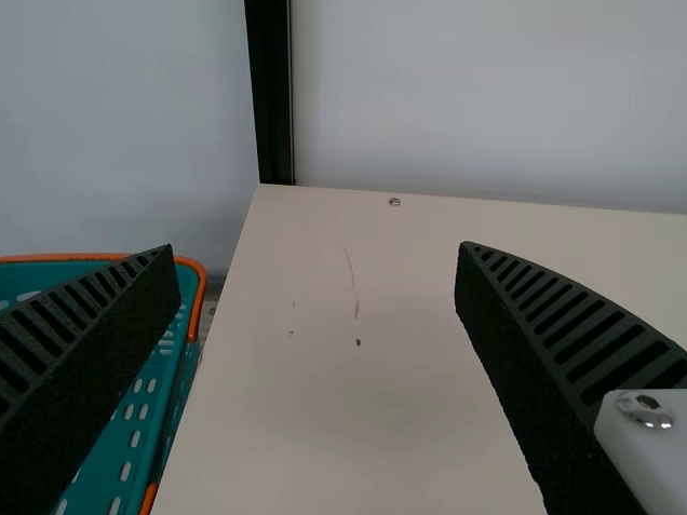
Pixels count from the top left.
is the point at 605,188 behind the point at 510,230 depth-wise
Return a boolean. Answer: true
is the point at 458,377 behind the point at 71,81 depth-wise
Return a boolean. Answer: false
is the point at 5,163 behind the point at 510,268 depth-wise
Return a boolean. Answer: true
